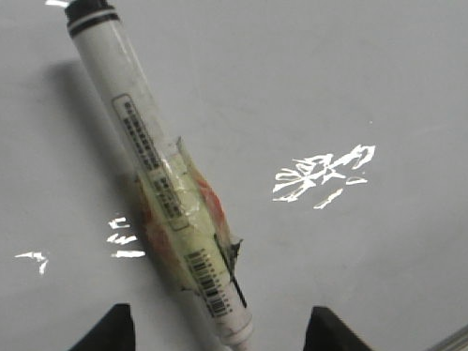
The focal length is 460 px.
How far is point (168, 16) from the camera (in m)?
0.176
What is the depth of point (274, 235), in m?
0.196
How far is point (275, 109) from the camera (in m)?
0.197
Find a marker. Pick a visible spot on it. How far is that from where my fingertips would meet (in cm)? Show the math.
Where the fingertips would meet: at (221, 338), depth ≈ 11.6 cm
Marker: at (186, 222), depth ≈ 15.3 cm
Ahead = object depth - fingertip depth = 15.3 - 11.6 = 3.7 cm
Right of the fingertips ≈ -1.2 cm
Down from the fingertips ≈ -2.8 cm
Distance = √(ahead² + right² + down²) = √(3.7² + (-1.2)² + (-2.8)²) = 4.8 cm
